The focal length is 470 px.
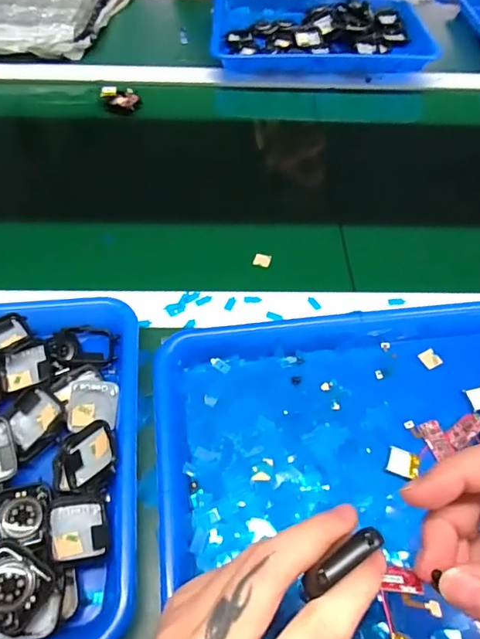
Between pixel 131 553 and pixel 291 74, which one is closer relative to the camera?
pixel 131 553

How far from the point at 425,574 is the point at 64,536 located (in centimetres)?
21.6

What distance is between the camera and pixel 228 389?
37.1 cm

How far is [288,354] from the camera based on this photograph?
38.5cm

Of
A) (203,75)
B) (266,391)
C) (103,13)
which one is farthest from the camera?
(103,13)

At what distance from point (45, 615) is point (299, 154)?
1.027 meters

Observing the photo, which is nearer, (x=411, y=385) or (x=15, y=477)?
(x=15, y=477)

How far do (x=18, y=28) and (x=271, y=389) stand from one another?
63.8cm

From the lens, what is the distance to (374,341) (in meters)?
0.397

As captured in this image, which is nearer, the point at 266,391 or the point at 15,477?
the point at 15,477

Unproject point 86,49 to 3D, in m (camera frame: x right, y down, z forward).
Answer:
(-0.226, -0.397, 0.689)

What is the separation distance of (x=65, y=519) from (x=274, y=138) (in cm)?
102.1

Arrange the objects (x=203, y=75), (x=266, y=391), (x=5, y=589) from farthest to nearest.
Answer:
(x=203, y=75) → (x=266, y=391) → (x=5, y=589)

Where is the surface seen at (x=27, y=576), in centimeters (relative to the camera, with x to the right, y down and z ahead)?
(-11.9, 14.3, 26.5)

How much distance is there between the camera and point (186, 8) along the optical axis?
0.944m

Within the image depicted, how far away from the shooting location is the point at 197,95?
680 mm

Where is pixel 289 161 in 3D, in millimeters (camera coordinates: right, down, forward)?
(117, -373, 1106)

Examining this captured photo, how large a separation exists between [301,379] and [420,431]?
0.096m

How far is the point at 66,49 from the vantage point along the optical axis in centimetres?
67.9

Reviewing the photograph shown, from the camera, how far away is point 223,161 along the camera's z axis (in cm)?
110.3

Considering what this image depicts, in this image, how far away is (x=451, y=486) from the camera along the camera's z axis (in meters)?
0.183

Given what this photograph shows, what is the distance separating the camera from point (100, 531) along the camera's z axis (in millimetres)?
304

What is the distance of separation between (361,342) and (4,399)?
0.927ft
